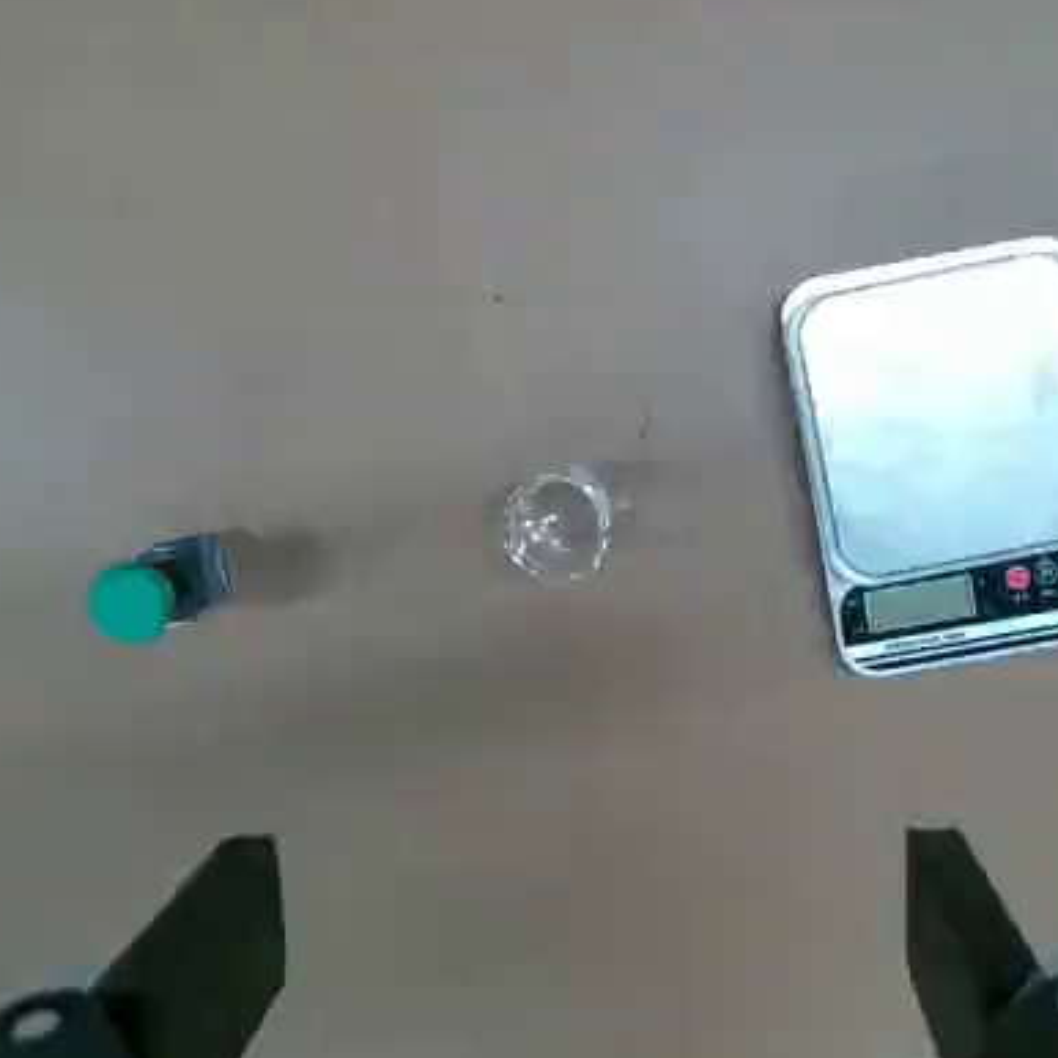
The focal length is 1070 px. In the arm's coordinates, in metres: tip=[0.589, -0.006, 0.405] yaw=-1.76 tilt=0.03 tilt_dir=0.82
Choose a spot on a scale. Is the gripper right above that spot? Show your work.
Scale: at (946, 385)
Going straight down, the gripper lands at: (668, 495)
Gap right in the picture: about 0.134 m
Gap up in the picture: about 0.056 m
Picture right, in the arm's axes = (cos(yaw), sin(yaw)) = (cos(-1.76), sin(-1.76)) = (-0.188, -0.982)
Picture up, in the arm's axes = (-sin(yaw), cos(yaw)) = (0.982, -0.188)
Move = gap right * picture right + gap up * picture up = 0.134 * (-0.188, -0.982) + 0.056 * (0.982, -0.188) = (0.030, -0.142) m
Goal = tip + move = (0.589, -0.006) + (0.030, -0.142) = (0.619, -0.148) m
Distance to move = sqrt(0.030^2 + (-0.142)^2) = 0.145 m
Lined up (within 0.02 m)? 0.145 >= 0.02, so no
